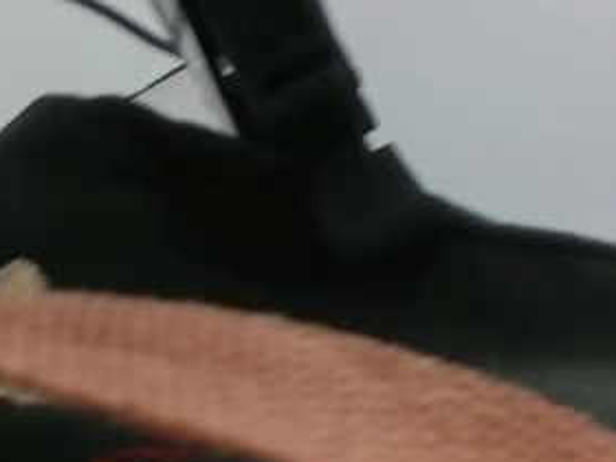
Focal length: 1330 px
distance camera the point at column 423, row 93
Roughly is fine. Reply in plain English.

84 cm.

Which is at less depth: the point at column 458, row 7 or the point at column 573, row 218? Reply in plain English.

It's the point at column 573, row 218.

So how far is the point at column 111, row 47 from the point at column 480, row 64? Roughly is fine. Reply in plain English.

Estimated: 25 cm.

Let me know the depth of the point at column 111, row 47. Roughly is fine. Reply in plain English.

Around 89 cm.

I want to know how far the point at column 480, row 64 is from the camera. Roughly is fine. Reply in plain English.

Somewhere near 84 cm.

